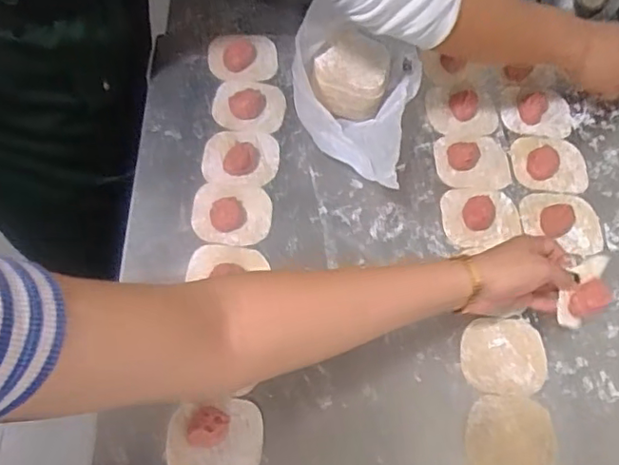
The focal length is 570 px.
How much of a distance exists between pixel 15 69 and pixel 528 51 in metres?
0.511

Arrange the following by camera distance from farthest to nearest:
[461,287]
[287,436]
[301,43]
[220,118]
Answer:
[220,118], [301,43], [287,436], [461,287]

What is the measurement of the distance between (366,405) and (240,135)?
1.085 feet

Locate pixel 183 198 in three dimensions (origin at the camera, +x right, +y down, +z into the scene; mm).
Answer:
(-137, -37, 621)

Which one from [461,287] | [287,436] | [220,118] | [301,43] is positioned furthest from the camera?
[220,118]

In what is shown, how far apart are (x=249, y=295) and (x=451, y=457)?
0.877 feet

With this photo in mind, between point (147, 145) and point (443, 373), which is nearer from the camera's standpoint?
point (443, 373)

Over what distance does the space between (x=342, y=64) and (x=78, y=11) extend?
0.272m

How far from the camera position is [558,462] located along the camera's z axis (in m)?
0.507

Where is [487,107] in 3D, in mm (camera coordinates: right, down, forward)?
(212, -149, 686)

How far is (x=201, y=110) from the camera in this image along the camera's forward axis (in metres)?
0.678

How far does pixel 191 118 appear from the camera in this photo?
67.2cm

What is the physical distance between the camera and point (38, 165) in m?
0.676

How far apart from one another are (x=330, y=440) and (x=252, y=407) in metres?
0.076

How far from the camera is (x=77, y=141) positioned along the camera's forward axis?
65.9 centimetres

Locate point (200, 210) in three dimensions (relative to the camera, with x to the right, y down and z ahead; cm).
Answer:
(-11.6, -2.3, 60.9)

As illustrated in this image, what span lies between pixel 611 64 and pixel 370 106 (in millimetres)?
260

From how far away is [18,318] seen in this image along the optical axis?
239 mm

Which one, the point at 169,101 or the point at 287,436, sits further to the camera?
the point at 169,101

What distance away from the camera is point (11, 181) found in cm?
68.5

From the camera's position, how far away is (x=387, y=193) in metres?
0.635

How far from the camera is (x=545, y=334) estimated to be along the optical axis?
0.562 m

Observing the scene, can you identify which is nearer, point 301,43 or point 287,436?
point 287,436
